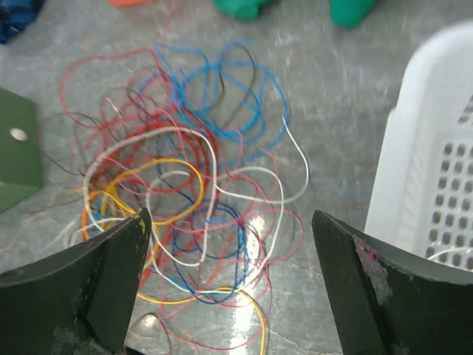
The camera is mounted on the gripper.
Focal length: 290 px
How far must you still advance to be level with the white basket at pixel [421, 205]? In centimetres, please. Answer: 6.5 cm along the approach axis.
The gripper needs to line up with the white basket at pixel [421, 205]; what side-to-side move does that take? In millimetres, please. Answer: Close to 169 mm right.
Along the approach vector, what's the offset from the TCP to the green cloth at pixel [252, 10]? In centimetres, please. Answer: Looks like 30.2 cm.
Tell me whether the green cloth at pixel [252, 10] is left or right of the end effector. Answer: Pretty sure it's right.
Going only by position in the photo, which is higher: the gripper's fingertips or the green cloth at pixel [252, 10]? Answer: The green cloth at pixel [252, 10] is higher in the photo.
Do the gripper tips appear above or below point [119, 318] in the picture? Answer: The gripper tips appear above point [119, 318] in the picture.
